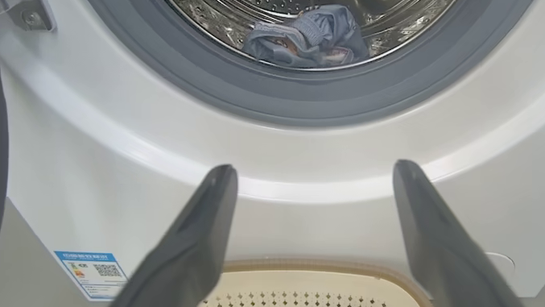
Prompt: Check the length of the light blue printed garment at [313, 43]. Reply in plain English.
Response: The estimated length of the light blue printed garment at [313, 43] is 12.1 cm.

